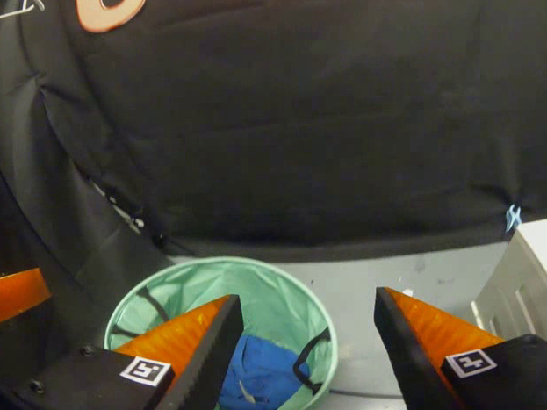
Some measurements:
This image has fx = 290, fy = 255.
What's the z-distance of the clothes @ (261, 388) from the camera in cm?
50.7cm.

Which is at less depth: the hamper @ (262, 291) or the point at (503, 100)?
The hamper @ (262, 291).

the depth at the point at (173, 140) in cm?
84.1cm.

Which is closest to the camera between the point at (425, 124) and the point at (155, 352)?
The point at (155, 352).

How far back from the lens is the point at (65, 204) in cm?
81.9cm.

